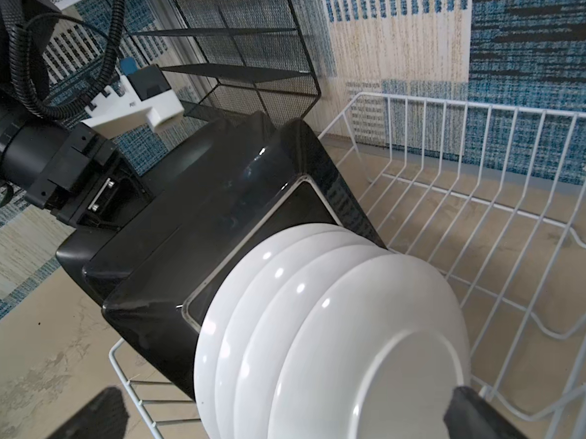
Input: With columns numbered from the right edge, is the column shift that would bring the dish rack @ (451, 197) to the centre positive or negative?
Output: positive
Input: Suppose the picture is shown in a mirror. Does the dish rack @ (451, 197) then appear on the left?
Output: yes
